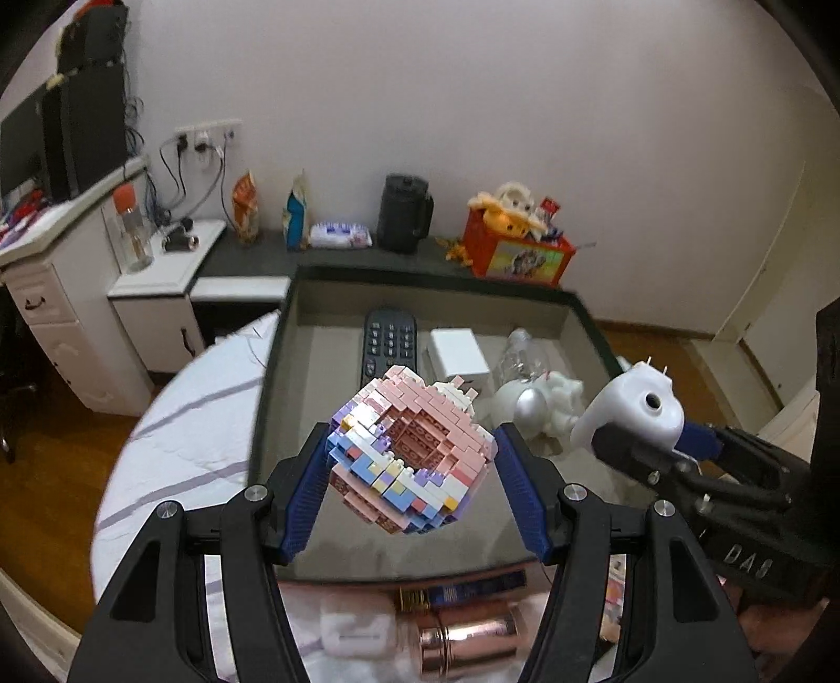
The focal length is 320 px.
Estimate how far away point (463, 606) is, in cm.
13.5
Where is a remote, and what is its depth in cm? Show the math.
Location: (389, 328)
Edge pixels: (362, 348), (416, 349)
Size in the image = √((416 - 362)² + (349 - 348)²) = 54 px
Actual size ≈ 4.3 cm
Distance = focal length × actual size / size in the image = 320 × 4.3 / 54 = 25.5 cm
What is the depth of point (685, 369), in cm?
161.3
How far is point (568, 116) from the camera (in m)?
0.797
